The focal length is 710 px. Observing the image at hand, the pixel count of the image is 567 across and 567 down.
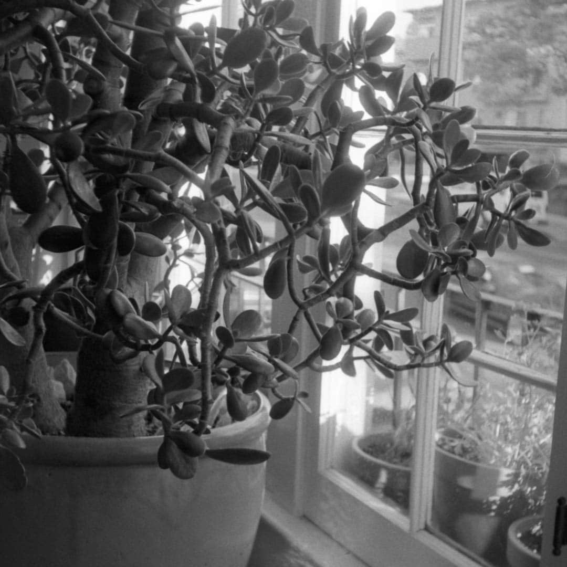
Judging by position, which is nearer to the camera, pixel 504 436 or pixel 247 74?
pixel 247 74

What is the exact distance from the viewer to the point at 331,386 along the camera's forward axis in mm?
1237

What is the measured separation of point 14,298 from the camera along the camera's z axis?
68 cm

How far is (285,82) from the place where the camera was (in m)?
0.62

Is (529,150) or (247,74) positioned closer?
(247,74)

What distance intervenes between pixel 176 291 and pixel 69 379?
53cm

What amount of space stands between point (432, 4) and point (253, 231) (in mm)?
637

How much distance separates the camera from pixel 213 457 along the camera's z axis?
0.52 meters

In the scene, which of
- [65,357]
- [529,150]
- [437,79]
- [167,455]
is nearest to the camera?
[167,455]

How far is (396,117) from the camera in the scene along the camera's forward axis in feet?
1.97

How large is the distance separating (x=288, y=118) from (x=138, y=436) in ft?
1.35

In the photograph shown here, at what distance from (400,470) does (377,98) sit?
664mm

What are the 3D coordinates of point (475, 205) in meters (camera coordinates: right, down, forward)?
(0.16, -0.07, 0.60)

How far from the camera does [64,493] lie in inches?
27.5

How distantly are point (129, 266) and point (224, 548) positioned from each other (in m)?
0.33

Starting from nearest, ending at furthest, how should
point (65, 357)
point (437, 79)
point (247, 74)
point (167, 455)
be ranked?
point (167, 455) < point (437, 79) < point (247, 74) < point (65, 357)

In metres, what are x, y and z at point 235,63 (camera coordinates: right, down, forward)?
(-0.03, -0.16, 0.51)

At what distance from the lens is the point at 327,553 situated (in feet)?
3.80

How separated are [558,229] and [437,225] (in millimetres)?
353

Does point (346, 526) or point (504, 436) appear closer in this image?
point (504, 436)

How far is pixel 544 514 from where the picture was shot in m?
0.83

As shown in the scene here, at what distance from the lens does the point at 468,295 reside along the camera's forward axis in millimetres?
570

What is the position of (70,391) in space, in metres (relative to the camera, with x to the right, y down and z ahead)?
(-0.30, 0.15, 1.01)
